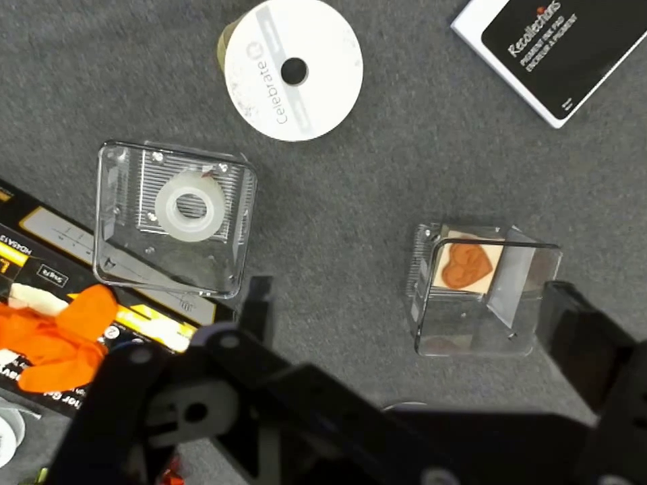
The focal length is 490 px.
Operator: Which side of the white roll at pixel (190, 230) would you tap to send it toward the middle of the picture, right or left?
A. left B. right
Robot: A.
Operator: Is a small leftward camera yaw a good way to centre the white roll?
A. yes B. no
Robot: A.
